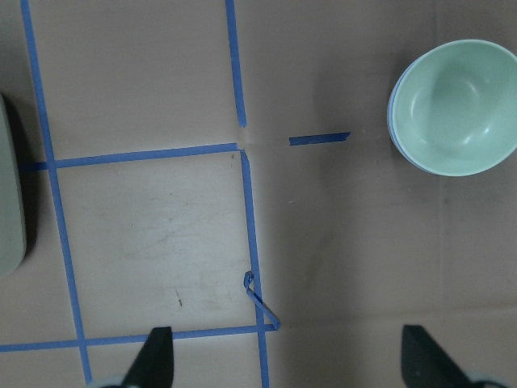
How much approach distance remains between the fingertips and the pale mint-green bowl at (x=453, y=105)? In cm, please.
=> 28.9
Report the horizontal and vertical correction that brings the gripper in line with the pale mint-green bowl. In cm, please.
=> right: 21.2, up: 13.3
